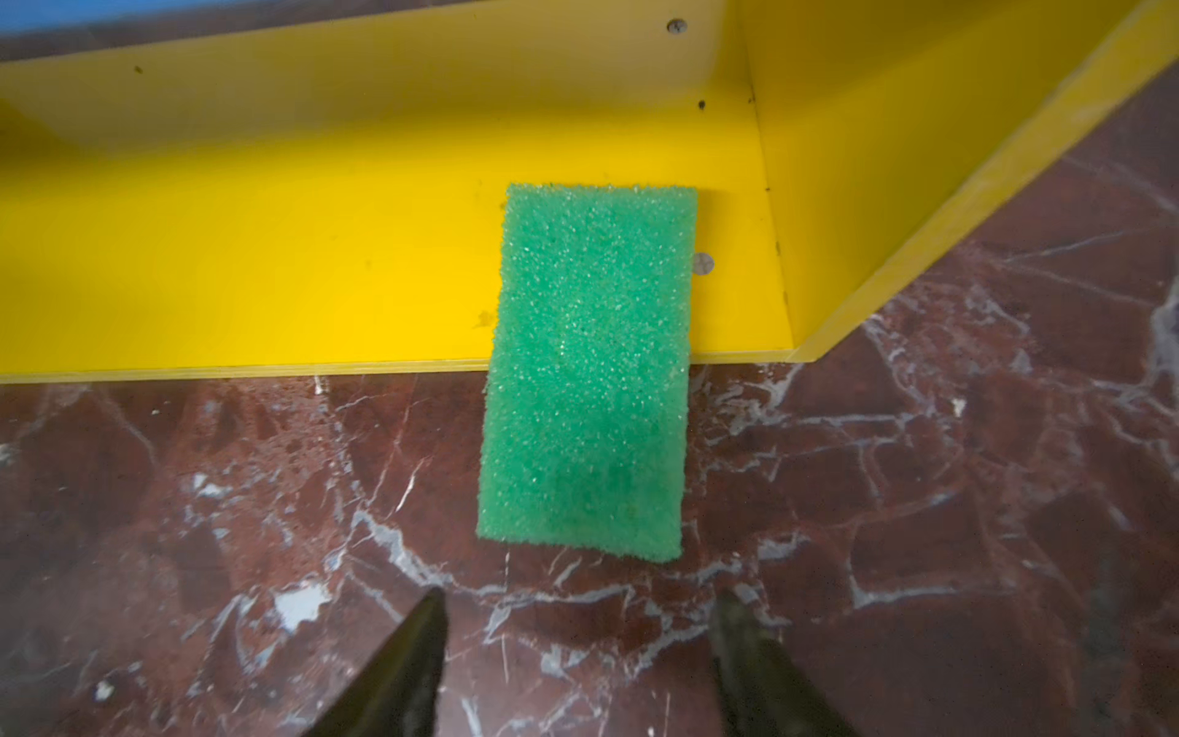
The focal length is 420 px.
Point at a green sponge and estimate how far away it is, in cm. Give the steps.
Pixel: (587, 370)
Edges: (578, 547), (599, 186)
Apparent size = √((599 − 578)² + (547 − 186)²) = 362 px
Real size ≈ 11.7 cm
Depth = focal length × real size / apparent size = 420 × 11.7 / 362 = 13.6 cm
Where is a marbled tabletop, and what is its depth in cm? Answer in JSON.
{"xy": [926, 510], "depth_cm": 14.2}
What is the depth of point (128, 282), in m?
0.20
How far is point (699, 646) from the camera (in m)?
0.14
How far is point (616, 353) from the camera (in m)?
0.14
